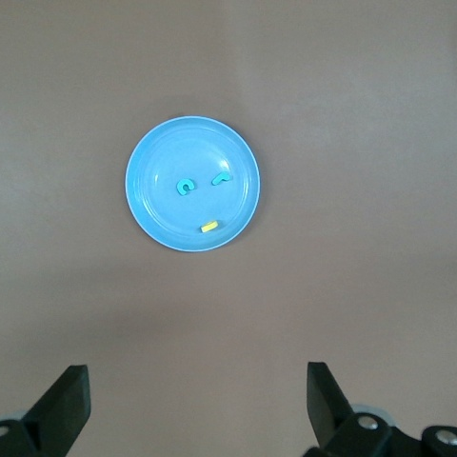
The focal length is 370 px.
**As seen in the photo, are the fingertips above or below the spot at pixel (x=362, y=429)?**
Above.

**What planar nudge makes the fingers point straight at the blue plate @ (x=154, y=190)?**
3.7 inches to the left, 3.6 inches up.

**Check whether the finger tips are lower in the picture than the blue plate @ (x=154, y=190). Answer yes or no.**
Yes.

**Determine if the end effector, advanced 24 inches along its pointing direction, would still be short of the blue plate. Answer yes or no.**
No.

